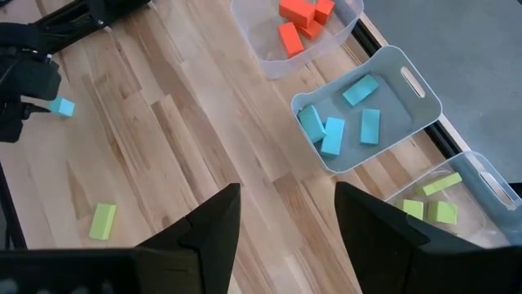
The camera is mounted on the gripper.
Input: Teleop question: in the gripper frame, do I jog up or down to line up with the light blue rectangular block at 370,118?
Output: Down
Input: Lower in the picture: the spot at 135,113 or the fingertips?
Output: The fingertips
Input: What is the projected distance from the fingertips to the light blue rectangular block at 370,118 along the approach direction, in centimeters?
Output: About 34.8 cm
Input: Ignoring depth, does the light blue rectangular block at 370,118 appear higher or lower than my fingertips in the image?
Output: Higher
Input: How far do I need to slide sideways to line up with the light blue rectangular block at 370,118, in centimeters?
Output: Right: 16.9 cm
